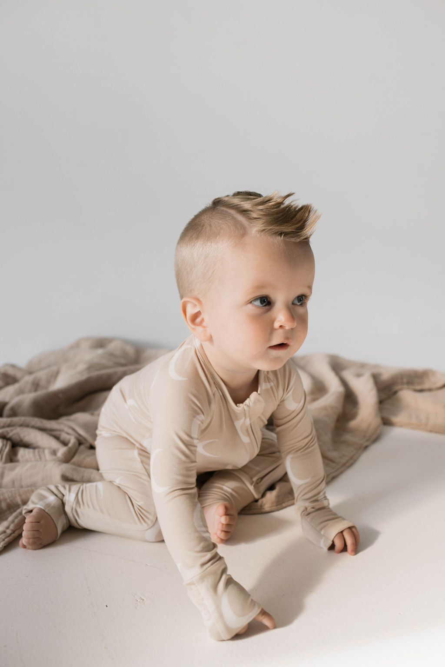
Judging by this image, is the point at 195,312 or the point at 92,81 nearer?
the point at 195,312

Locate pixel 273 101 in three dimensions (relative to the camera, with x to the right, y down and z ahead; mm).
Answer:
(160, -727, 1834)

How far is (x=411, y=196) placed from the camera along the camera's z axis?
6.07 feet

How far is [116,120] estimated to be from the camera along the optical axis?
75.2 inches

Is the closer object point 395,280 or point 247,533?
point 247,533

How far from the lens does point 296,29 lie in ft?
5.82

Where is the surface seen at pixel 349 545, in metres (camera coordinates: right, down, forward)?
(0.21, 0.34, 0.95)

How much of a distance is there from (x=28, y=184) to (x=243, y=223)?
53.5 inches

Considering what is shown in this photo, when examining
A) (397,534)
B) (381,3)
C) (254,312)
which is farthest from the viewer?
(381,3)

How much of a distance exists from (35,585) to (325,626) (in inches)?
17.8

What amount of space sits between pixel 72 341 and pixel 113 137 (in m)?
0.72

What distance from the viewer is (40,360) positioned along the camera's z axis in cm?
195

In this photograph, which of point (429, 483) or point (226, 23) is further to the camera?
point (226, 23)

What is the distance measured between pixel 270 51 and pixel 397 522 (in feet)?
4.70

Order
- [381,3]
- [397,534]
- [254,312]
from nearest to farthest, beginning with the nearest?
[254,312] → [397,534] → [381,3]

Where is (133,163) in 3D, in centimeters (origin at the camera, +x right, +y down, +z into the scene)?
(-29, -56, 193)

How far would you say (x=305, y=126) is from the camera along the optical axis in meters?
1.84

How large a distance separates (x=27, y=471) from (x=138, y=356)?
75 centimetres

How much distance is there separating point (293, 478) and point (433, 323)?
1.10 metres

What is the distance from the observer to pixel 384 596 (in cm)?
84

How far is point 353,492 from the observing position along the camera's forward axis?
3.83 feet

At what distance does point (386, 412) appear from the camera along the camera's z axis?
4.98 feet

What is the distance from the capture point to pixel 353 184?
73.4 inches
